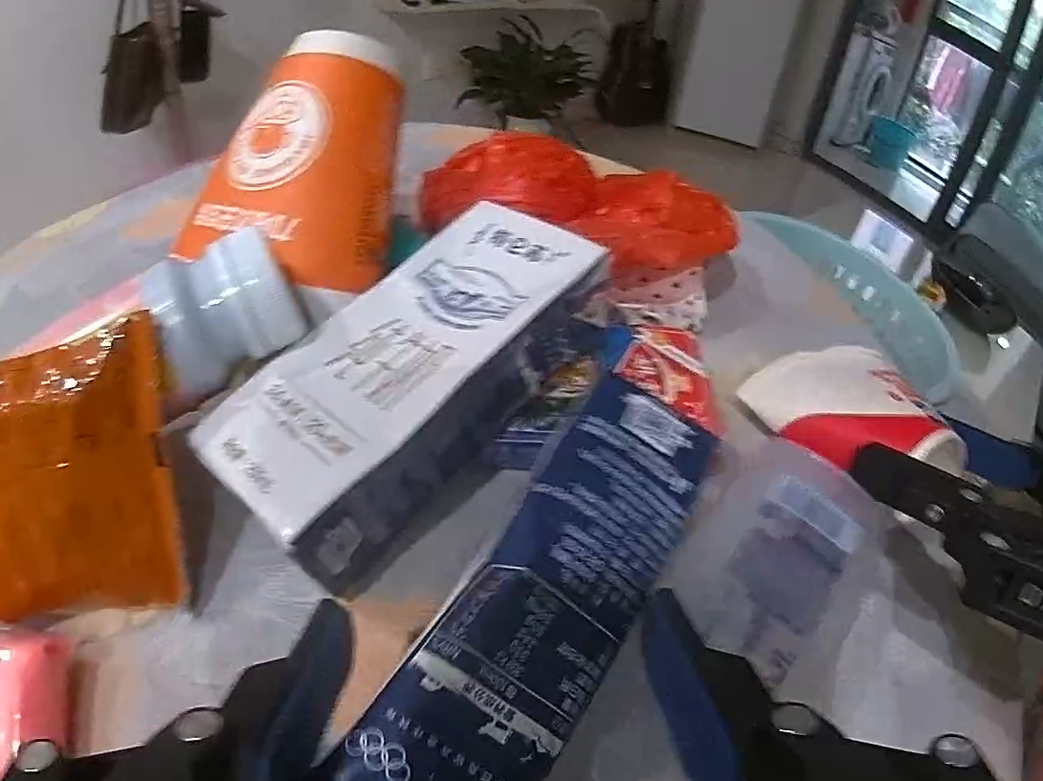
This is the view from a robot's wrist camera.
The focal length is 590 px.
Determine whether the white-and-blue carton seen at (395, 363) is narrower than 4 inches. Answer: Yes.
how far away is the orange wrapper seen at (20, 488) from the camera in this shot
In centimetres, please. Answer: Approximately 11.3 centimetres.
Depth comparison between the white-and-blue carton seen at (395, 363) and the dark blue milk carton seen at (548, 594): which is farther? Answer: The white-and-blue carton.
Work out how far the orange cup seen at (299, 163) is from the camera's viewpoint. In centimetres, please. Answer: Approximately 17.0 centimetres.
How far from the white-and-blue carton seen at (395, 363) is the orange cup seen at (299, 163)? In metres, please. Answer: Approximately 0.084 metres.
